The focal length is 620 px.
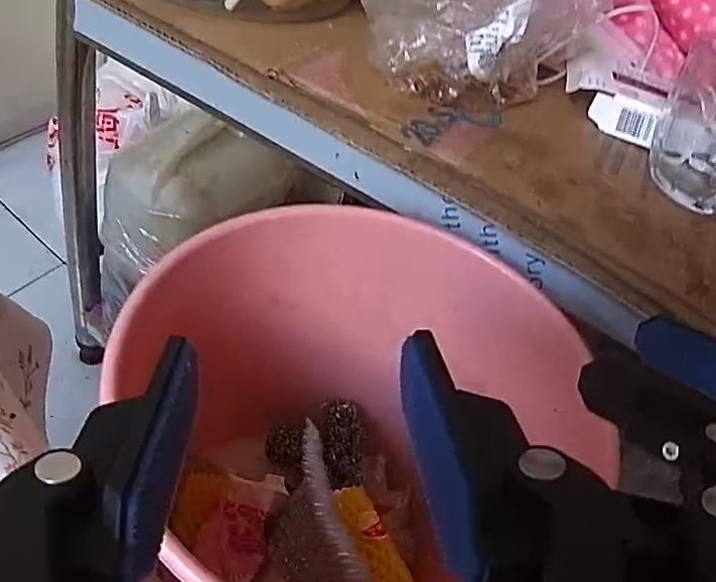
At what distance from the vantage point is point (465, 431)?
0.309ft

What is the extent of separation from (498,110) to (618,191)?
9.4cm

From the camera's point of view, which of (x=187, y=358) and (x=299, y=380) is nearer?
(x=187, y=358)

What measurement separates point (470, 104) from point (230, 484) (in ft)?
0.899

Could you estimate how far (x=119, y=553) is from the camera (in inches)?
2.78

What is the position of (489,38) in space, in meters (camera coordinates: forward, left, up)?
(0.321, -0.076, 0.138)

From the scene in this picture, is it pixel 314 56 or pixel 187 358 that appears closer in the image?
pixel 187 358

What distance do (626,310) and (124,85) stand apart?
79.7 centimetres

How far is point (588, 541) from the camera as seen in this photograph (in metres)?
0.069

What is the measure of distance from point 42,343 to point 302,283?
0.552 feet

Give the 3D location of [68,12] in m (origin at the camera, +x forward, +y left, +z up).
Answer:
(0.434, 0.238, 0.224)

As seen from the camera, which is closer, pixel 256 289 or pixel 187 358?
pixel 187 358

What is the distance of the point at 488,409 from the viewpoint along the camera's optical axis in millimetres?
100

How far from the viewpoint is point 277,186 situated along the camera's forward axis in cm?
56.5

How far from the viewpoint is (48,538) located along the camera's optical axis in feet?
0.212

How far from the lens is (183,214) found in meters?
0.502

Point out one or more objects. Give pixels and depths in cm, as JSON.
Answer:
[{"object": "pink basin", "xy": [309, 277], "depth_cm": 34.0}, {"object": "plastic bag", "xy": [485, 5], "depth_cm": 31.9}]

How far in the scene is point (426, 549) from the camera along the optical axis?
379 millimetres
